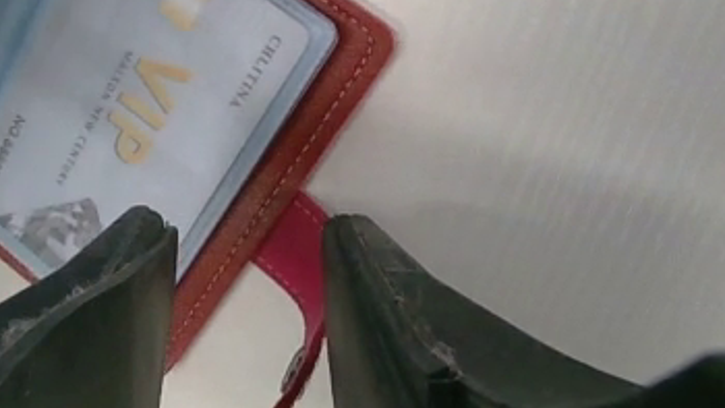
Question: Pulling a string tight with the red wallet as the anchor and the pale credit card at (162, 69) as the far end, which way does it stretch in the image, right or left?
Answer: left

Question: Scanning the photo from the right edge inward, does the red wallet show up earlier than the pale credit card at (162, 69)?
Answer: yes

